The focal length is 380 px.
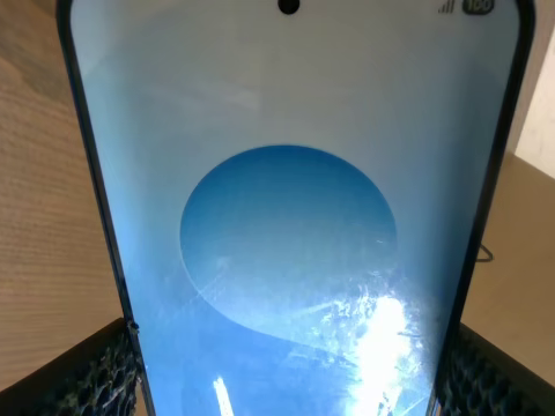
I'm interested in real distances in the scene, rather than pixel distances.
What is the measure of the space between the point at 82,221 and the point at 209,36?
0.466 ft

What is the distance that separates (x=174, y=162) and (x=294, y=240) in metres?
0.03

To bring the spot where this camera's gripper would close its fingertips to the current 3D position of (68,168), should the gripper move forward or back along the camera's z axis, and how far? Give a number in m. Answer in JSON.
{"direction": "forward", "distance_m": 0.058}

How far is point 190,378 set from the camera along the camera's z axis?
91 millimetres

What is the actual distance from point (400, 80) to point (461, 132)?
0.01 meters

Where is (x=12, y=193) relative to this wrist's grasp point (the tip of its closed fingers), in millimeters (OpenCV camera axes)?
(-103, -39, 50)

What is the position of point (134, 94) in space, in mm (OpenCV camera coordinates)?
(-25, -20, 66)

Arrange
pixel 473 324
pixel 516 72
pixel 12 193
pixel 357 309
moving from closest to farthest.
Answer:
pixel 516 72
pixel 357 309
pixel 12 193
pixel 473 324

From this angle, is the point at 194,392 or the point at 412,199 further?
the point at 194,392

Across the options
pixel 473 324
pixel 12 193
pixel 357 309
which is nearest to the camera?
pixel 357 309

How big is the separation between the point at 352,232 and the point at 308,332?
0.086 feet

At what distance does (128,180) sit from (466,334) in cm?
7.8

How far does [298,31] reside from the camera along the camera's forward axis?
0.06m

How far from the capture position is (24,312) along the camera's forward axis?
0.19 metres

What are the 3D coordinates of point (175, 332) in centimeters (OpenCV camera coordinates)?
(-2.3, 2.8, 8.6)

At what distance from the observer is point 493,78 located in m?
0.06

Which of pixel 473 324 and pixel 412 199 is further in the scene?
pixel 473 324

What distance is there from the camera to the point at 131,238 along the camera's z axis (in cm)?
7.7

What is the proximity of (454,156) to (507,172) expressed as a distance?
964 mm

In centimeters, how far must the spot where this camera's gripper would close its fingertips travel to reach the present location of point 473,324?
89.0

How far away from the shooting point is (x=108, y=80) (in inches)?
2.58

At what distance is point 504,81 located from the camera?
0.198 ft

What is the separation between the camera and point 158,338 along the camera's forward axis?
0.286 feet

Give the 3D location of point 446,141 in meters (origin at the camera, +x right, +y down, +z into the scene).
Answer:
(0.030, -0.012, 0.065)

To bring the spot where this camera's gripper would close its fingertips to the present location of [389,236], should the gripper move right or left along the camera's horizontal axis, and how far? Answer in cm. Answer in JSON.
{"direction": "right", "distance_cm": 1.9}

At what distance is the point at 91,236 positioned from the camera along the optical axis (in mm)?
184
